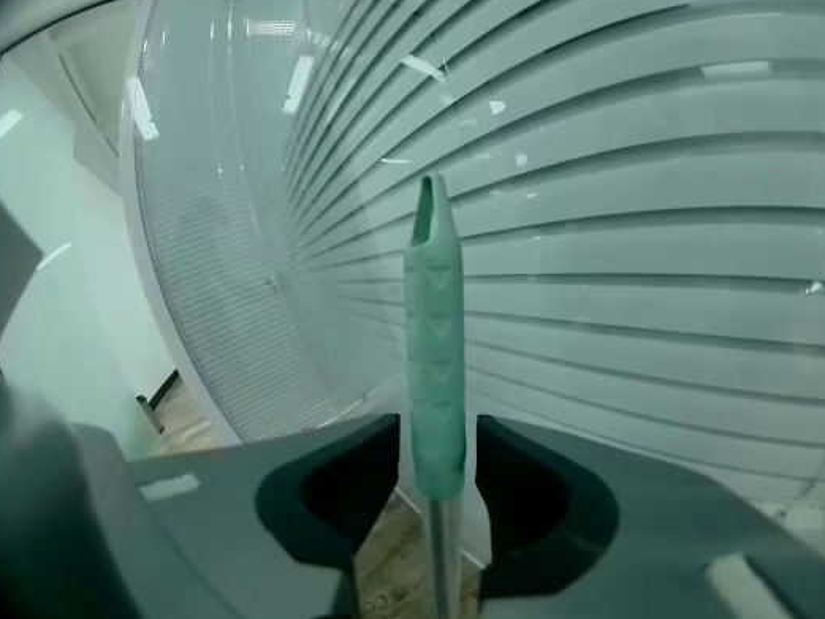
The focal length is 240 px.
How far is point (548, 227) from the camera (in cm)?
9.1
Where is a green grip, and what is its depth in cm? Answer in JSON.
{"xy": [433, 258], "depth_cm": 8.5}
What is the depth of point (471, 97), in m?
0.089
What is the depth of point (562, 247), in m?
0.089
